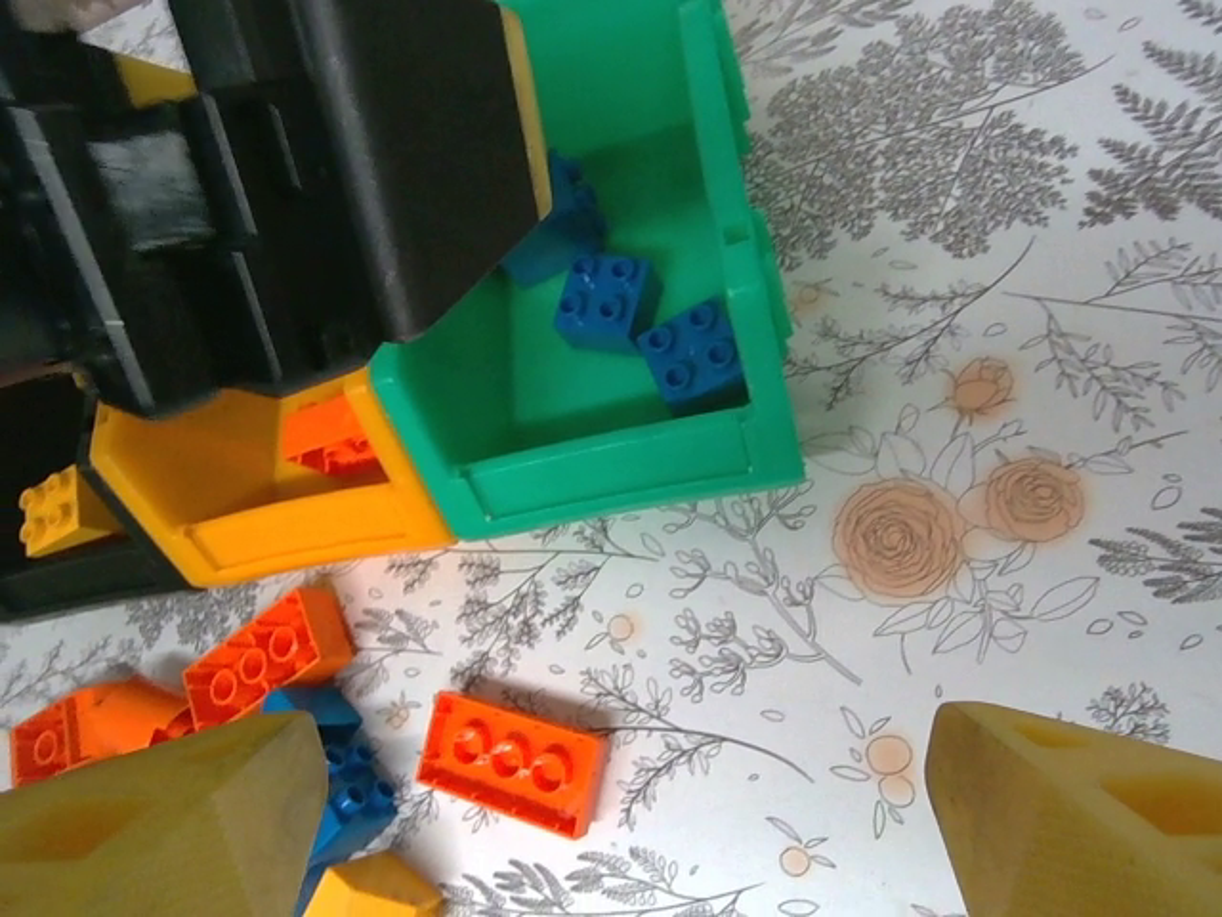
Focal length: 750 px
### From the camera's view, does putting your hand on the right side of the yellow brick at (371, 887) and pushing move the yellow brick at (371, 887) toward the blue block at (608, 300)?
No.

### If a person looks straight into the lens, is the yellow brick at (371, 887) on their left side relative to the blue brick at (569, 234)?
No.

